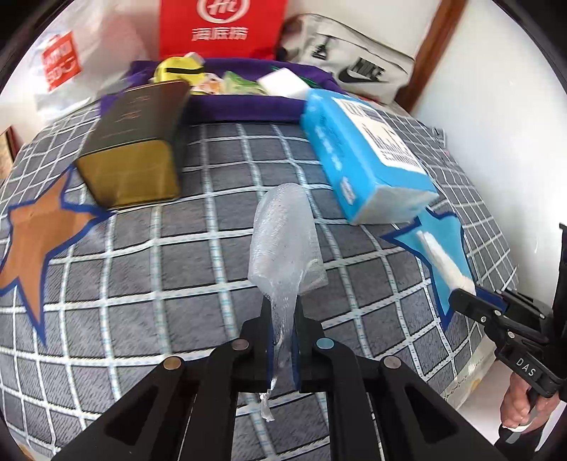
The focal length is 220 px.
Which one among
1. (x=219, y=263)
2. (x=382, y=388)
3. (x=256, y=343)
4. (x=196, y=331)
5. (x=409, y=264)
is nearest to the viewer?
(x=382, y=388)

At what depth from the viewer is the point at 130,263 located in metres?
0.126

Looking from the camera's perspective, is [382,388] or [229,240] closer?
[382,388]

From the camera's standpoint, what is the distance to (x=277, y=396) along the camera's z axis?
0.361 feet

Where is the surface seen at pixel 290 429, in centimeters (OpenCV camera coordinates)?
(0.6, 11.2, 9.9)

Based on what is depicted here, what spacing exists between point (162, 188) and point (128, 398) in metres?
0.144

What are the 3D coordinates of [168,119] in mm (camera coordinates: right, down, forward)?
(-78, -89, 119)

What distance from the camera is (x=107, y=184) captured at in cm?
12.1

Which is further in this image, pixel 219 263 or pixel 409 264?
pixel 409 264

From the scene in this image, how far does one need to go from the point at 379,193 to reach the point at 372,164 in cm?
2.3

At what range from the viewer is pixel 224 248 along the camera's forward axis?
149 mm

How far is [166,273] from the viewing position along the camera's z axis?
12.9cm

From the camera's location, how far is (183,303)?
12.4 cm

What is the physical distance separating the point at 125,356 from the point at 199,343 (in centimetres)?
5.2

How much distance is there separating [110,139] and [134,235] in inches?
2.90

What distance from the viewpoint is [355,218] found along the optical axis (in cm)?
17.5

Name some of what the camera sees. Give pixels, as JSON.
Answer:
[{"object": "mesh bag", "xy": [283, 241]}]

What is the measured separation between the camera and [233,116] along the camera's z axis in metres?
0.216
